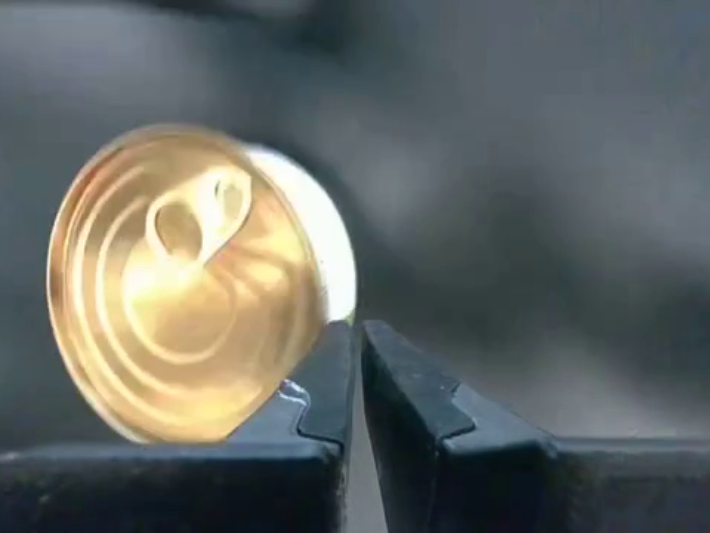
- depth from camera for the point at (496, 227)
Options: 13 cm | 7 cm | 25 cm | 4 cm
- 13 cm
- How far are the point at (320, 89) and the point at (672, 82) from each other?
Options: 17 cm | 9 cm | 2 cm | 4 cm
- 9 cm
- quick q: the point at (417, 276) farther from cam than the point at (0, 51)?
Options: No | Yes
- No
